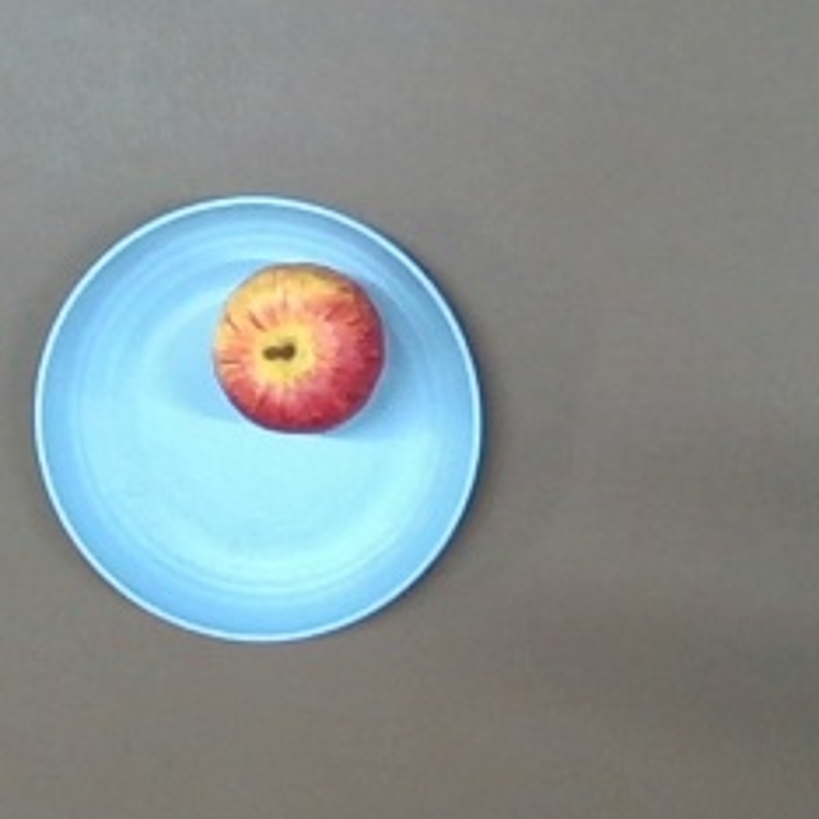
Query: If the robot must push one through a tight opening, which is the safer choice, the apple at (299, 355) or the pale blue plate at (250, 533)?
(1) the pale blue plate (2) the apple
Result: (2)
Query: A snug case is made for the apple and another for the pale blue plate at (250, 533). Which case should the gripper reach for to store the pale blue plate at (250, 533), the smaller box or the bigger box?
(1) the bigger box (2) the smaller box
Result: (1)
